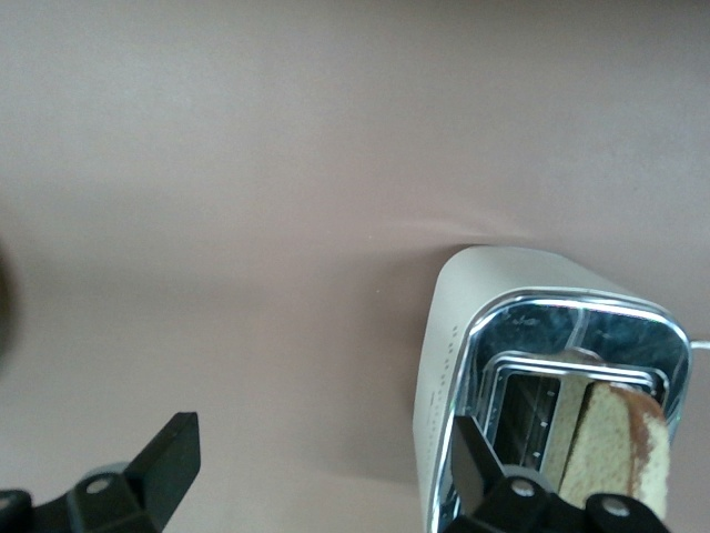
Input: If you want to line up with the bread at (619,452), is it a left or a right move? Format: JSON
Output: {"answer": "right"}
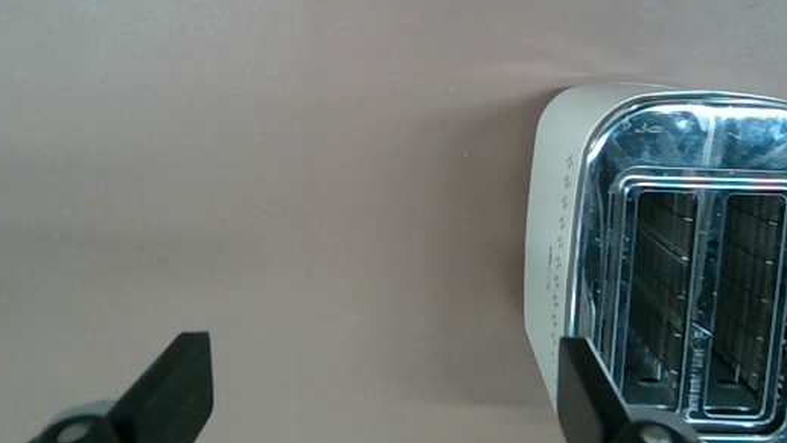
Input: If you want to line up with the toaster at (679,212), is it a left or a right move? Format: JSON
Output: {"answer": "right"}
